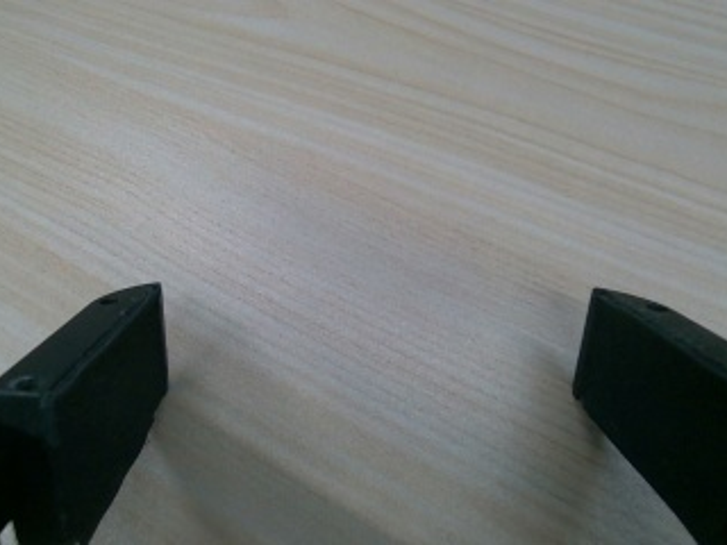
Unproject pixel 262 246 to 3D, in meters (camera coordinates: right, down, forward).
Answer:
(-0.024, -0.006, 0.117)

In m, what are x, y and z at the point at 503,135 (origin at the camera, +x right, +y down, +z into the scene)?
(0.038, -0.038, 0.139)

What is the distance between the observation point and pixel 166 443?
0.10m

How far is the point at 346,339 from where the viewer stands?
0.11 meters

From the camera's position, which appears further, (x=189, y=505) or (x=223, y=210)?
(x=223, y=210)

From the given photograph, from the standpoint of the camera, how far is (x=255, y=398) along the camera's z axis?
0.329ft

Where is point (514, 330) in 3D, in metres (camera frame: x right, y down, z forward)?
(0.033, 0.013, 0.112)

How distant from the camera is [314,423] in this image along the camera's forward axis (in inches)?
3.89

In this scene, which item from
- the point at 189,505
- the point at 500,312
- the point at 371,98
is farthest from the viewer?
the point at 371,98

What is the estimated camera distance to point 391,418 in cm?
10.0

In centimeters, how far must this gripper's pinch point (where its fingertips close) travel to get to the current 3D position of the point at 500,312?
3.1

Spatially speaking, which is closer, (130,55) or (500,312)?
(500,312)

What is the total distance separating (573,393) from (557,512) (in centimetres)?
2.4

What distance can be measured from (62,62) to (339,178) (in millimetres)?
95

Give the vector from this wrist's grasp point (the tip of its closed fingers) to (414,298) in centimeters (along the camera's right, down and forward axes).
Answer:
(1.2, -0.1, 0.1)

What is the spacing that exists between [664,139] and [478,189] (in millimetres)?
56

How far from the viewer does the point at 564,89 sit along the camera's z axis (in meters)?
0.15

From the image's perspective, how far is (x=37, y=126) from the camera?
0.13m

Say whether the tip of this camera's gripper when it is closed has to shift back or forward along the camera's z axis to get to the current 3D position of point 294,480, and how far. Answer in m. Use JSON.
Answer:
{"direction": "back", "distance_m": 0.019}

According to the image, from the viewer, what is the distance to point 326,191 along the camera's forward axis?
4.96 inches

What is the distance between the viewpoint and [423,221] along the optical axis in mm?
124

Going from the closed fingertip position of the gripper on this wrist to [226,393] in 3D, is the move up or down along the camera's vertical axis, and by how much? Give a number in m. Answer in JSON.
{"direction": "down", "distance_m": 0.019}

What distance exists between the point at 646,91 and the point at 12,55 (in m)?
0.19

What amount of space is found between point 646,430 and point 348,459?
0.166 ft

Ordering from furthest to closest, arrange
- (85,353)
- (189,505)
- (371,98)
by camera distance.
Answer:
(371,98) > (189,505) > (85,353)

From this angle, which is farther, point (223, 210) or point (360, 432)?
point (223, 210)

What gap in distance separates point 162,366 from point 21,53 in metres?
0.12
